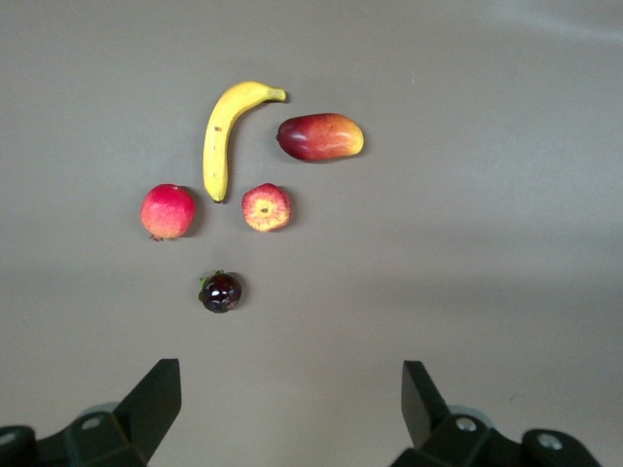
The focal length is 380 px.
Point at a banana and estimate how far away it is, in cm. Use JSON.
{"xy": [247, 94], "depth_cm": 53.9}
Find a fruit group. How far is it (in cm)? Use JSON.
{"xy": [318, 136], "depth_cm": 52.2}
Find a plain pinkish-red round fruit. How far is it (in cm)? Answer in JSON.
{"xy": [167, 209], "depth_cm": 52.9}
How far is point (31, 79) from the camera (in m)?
0.57
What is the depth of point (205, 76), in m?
0.57
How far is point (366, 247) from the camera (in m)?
0.59
